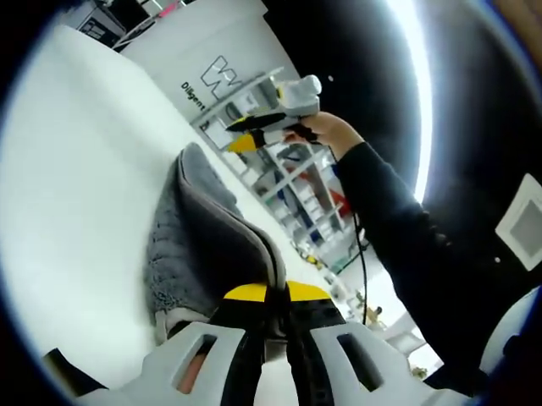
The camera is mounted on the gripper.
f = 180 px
1. How far is it from point (281,191) over to point (318,244) in meters? Just the number.
2.2
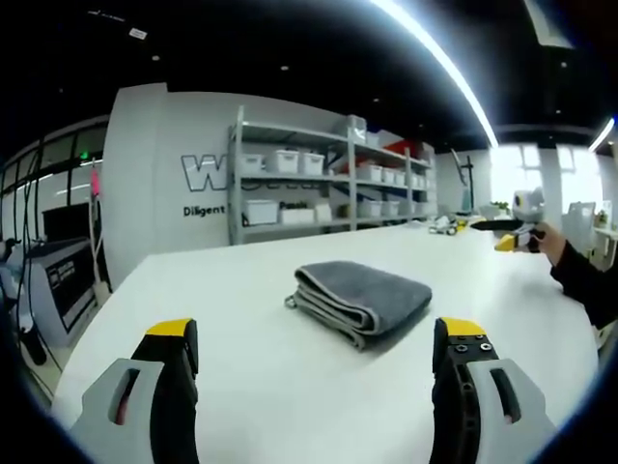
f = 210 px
2. How far is it from the white table located at (261,387) over to point (154,158) in meters? Just the number.
2.7
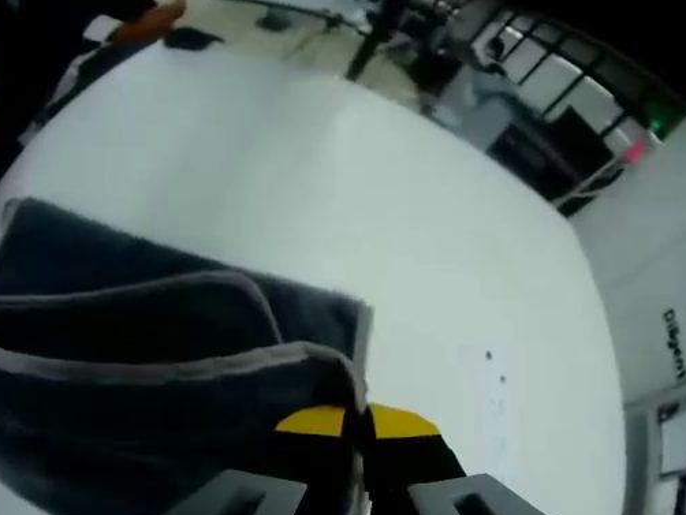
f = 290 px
3. How far is it from point (504,235) over to the tabletop located at (346,191) in meters? Just the number.
0.3
